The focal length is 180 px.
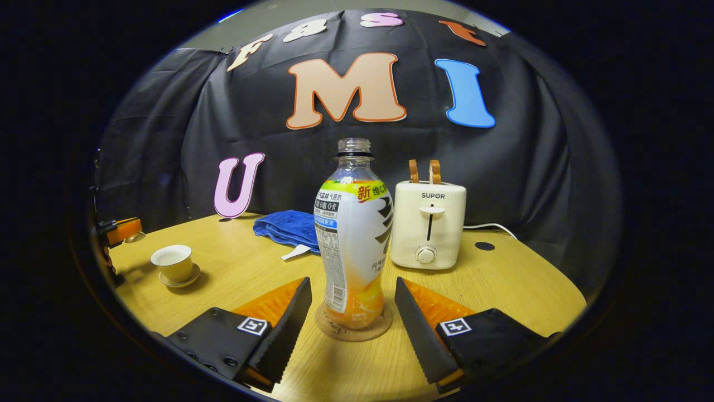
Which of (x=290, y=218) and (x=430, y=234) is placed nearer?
(x=430, y=234)

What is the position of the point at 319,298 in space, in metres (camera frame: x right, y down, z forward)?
(-0.049, 0.135, 0.199)

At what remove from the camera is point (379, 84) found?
1.147 feet

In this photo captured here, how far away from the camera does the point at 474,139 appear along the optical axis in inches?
13.75

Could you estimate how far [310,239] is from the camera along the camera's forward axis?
34.8 cm

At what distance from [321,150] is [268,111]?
0.831 feet

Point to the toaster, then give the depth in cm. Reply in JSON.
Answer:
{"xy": [428, 225], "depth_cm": 22.9}

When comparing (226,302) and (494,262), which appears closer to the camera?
(226,302)

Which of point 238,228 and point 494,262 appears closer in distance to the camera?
point 494,262

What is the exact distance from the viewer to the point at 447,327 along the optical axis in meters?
0.06

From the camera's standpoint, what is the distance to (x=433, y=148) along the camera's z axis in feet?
1.28

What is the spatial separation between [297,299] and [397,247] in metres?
0.19

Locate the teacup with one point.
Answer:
[173, 262]

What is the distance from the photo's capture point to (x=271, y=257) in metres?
0.30

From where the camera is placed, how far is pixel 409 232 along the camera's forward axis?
0.801 ft

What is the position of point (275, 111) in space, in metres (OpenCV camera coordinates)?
(-0.255, -0.332, 0.447)

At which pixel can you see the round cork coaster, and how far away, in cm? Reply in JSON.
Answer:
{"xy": [350, 334], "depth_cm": 13.5}

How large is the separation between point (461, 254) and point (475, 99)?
427 mm

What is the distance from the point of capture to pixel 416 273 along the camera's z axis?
252 millimetres

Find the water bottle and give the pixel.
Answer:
[353,240]

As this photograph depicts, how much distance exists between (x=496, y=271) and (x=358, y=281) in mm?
267
